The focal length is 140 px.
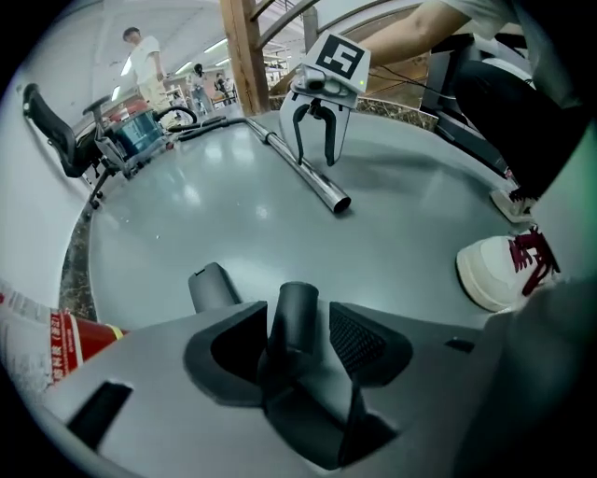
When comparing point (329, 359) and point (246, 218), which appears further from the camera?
point (246, 218)

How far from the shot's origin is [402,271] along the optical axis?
0.505 feet

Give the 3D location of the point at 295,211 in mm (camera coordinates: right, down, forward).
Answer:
(-5, -40, 223)

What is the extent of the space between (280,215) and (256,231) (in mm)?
46

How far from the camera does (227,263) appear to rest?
178mm

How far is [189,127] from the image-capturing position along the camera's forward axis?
794mm

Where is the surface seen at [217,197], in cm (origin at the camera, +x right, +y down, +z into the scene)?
(-16.7, -8.0, 26.4)

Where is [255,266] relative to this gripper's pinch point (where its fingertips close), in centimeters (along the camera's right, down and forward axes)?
(-6.3, -1.4, 6.4)

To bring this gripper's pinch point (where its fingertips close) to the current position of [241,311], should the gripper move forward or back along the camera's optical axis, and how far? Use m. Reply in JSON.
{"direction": "back", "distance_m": 0.033}

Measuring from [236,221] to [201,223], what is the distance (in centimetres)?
7.4

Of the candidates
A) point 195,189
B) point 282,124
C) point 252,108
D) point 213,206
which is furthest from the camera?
point 252,108

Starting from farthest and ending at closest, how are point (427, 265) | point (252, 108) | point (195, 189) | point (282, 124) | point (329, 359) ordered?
point (252, 108) → point (195, 189) → point (282, 124) → point (427, 265) → point (329, 359)

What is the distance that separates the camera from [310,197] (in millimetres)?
240

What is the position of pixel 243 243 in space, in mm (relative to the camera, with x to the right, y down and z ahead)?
(-78, 10, 195)

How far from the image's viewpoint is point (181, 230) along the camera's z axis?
0.720 ft

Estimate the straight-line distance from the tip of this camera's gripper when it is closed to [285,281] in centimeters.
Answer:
5.5

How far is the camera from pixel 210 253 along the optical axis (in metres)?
0.188

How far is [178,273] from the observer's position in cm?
17.1

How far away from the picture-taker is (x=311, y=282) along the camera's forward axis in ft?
0.515

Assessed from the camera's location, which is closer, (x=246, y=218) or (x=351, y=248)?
(x=351, y=248)

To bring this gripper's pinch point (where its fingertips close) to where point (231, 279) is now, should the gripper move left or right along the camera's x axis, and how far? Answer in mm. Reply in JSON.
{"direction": "left", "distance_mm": 92}

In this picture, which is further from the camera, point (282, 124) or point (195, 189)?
point (195, 189)

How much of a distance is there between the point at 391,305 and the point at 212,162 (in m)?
0.551

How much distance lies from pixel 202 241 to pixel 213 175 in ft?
0.743

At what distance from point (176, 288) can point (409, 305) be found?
1.008 feet

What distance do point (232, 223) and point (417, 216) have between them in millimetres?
318

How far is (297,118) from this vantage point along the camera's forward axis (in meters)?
0.182
